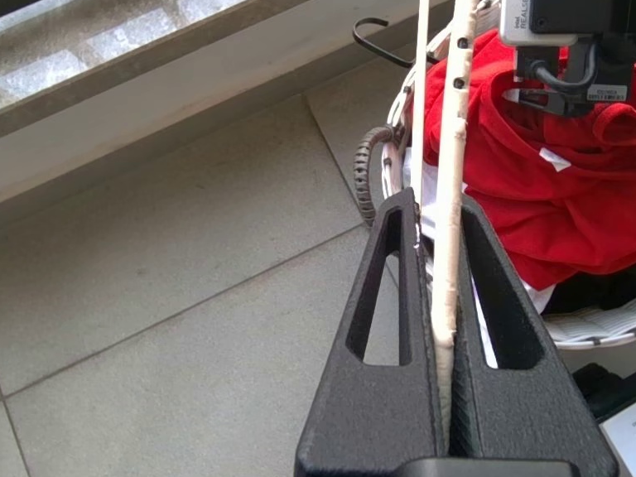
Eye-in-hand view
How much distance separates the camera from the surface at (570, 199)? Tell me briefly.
Seen from the camera, the surface at (570, 199) lies at a depth of 44.6cm.
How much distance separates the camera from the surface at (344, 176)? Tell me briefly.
Seen from the camera, the surface at (344, 176) lies at a depth of 87.1cm.
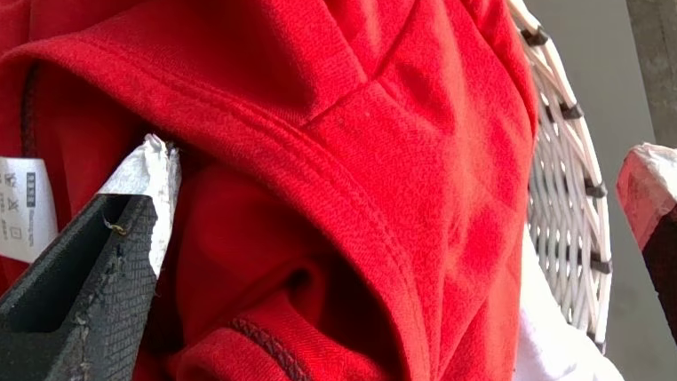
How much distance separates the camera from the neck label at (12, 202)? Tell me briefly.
Seen from the camera, the neck label at (12, 202) lies at a depth of 13.6cm.
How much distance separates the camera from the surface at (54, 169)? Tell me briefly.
Seen from the camera, the surface at (54, 169) lies at a depth of 13.7cm.
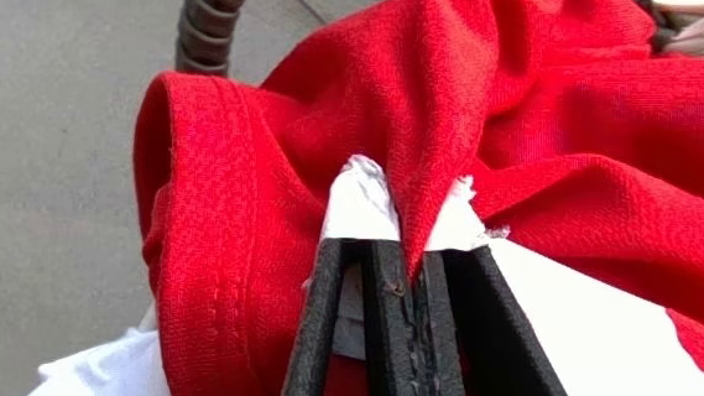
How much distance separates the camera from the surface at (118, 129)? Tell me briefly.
Seen from the camera, the surface at (118, 129) lies at a depth of 59.5cm.
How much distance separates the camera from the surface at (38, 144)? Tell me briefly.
Seen from the camera, the surface at (38, 144) lies at a depth of 59.6cm.
